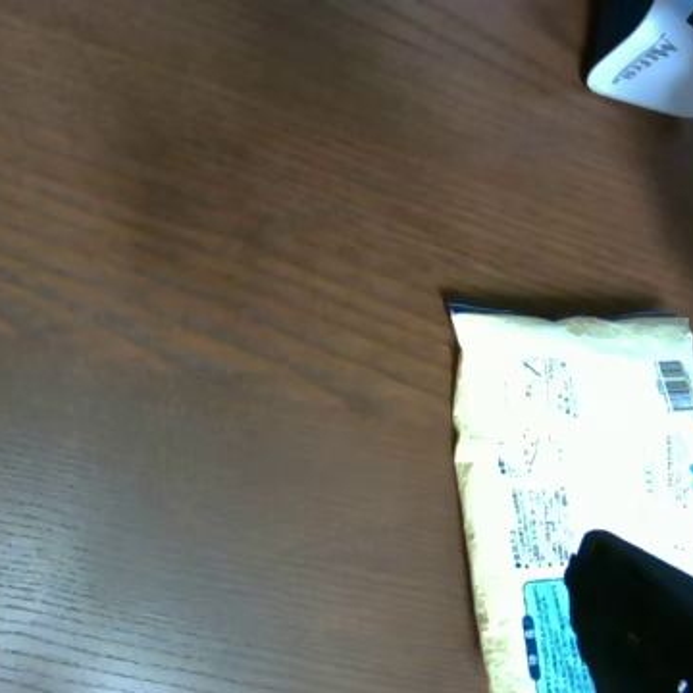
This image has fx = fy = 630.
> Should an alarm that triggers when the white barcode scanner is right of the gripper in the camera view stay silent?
no
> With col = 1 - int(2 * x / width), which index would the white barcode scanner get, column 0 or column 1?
column 0
